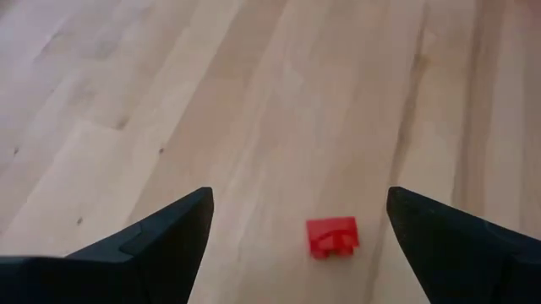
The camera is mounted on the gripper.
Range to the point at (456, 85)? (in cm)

Approximately 24.6 cm.

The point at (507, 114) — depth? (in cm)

It's 23.2 cm away.

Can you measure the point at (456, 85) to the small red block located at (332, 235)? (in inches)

Straight line: 7.1 in.

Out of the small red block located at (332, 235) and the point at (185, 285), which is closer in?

I'd say the point at (185, 285).

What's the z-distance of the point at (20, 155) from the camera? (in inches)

9.6 in or so.

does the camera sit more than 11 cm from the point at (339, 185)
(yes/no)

yes

